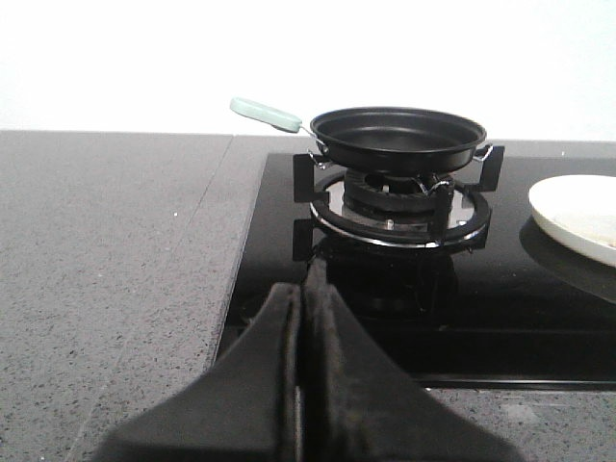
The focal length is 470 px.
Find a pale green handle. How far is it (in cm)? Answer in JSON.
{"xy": [283, 120], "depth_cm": 40.7}
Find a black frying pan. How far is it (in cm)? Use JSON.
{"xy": [397, 141], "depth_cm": 51.0}
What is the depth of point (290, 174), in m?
0.58
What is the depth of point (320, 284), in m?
0.12
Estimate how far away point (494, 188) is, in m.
0.51
